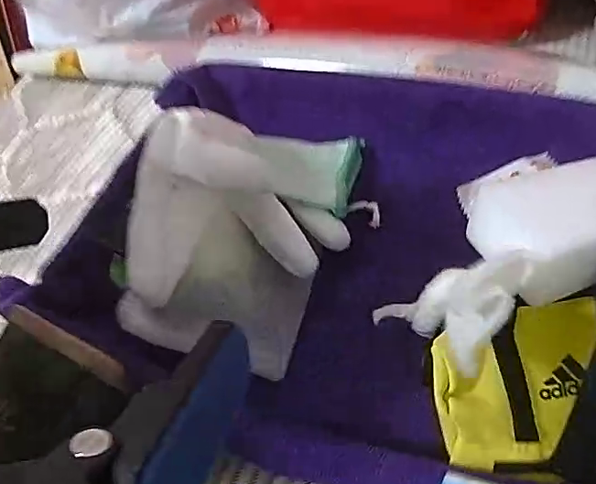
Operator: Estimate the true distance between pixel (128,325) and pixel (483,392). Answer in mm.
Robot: 165
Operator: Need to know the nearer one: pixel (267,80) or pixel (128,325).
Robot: pixel (128,325)
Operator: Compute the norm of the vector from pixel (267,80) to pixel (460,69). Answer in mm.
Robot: 123
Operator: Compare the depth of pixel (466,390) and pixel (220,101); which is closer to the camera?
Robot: pixel (466,390)
